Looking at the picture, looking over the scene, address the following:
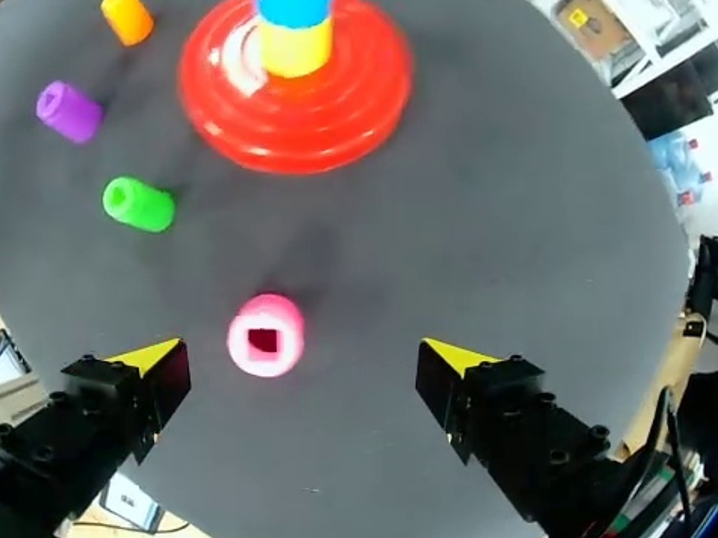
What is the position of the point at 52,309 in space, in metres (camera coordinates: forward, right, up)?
(0.166, -0.241, -0.042)

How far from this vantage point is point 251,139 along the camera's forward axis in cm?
17.4

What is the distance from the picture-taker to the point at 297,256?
0.200 metres

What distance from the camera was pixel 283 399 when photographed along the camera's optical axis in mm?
199

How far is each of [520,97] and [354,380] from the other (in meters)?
0.272

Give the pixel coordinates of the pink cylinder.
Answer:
[268,336]

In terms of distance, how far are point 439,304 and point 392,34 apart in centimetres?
20.0

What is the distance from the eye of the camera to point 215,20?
0.167 m

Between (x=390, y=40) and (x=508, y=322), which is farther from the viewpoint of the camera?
(x=508, y=322)

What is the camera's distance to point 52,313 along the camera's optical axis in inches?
6.54

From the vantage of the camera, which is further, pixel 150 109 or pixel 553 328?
pixel 553 328

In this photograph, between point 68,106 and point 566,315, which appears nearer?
point 68,106

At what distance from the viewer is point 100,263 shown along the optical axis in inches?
6.90

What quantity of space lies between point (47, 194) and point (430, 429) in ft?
1.177

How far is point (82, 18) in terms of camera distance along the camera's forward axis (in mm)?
156

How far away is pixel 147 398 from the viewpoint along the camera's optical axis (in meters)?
0.070

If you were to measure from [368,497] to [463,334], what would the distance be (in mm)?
150

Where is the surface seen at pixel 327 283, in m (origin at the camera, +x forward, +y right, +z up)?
(0.203, -0.020, -0.009)
